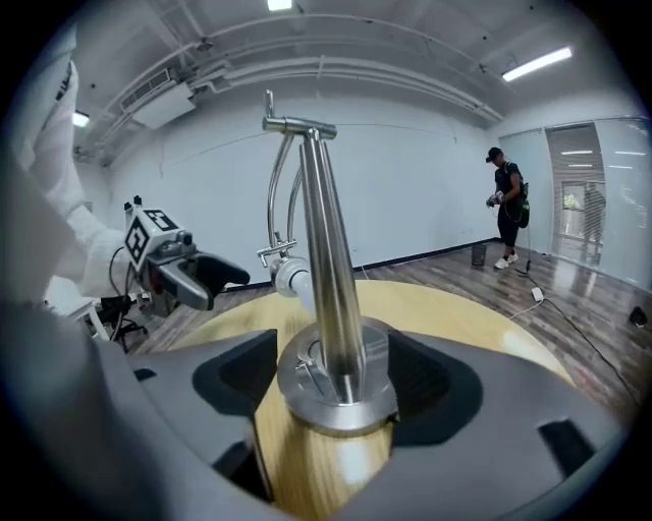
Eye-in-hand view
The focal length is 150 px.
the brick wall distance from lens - Brick wall not found
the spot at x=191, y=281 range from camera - 15 centimeters
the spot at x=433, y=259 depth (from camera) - 222 centimeters
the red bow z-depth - Not in this picture
